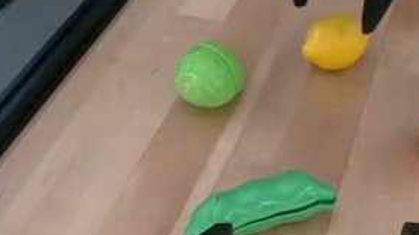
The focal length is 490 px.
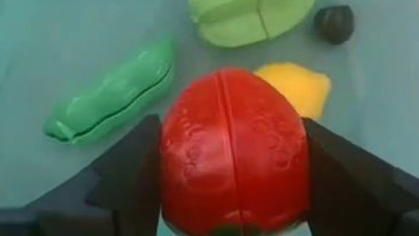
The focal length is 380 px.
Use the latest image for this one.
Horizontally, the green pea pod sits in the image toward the left.
